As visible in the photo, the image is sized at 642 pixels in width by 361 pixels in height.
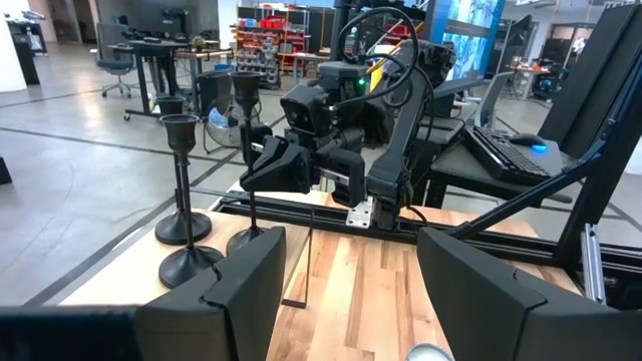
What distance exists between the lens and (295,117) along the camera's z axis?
0.399m

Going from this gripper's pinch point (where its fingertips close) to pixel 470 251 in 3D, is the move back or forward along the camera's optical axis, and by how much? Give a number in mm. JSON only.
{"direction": "back", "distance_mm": 25}

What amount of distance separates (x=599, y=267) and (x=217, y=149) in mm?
3329

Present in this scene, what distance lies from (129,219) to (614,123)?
2358 mm

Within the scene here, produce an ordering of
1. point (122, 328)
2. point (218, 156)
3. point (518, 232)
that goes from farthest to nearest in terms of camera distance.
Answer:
point (218, 156), point (518, 232), point (122, 328)

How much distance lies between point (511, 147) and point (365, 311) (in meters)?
0.827

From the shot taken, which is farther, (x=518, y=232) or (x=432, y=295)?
(x=518, y=232)

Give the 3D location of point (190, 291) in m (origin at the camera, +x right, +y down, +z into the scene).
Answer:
(-0.026, 0.021, 0.063)

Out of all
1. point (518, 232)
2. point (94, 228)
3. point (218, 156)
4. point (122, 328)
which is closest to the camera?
point (122, 328)

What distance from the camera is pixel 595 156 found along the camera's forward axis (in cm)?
58.3

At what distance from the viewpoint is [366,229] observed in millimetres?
690

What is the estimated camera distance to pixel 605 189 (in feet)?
1.953

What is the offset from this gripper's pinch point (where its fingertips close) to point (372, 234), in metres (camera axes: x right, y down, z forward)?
(0.094, 0.090, 0.583)

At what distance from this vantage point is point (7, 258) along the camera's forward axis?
1.649 m

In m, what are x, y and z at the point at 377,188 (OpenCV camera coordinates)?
(0.100, 0.009, 0.603)

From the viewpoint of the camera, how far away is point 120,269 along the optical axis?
49.7 centimetres

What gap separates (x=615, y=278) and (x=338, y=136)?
2.164ft

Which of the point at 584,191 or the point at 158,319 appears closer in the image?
the point at 158,319

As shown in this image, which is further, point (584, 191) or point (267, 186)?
point (584, 191)

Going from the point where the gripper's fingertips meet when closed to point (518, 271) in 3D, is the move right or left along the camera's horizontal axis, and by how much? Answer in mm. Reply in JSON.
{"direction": "right", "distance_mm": 33}

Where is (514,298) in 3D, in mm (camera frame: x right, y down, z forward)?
(36, 22, 61)

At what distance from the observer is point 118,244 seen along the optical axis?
1.850 meters

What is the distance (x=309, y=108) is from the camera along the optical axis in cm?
37.6

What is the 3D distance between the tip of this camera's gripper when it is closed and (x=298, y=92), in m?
0.312

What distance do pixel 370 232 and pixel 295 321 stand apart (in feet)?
0.875

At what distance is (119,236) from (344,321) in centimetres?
188.7

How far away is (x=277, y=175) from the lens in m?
0.384
